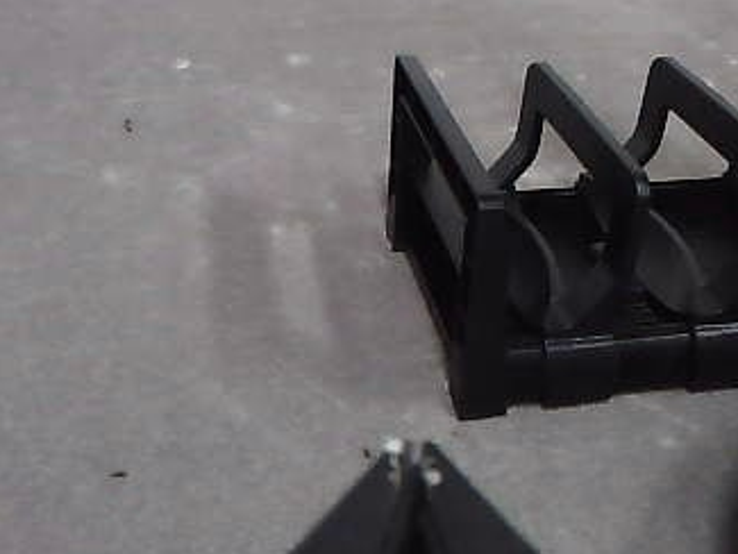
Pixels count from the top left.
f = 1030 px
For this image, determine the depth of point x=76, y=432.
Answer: 12.4 in
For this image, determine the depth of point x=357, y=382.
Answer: 13.4 in
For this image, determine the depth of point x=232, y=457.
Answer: 12.1 in
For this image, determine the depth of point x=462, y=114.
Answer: 20.8 in
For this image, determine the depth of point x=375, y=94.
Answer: 21.5 in
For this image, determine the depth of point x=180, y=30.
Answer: 24.1 in
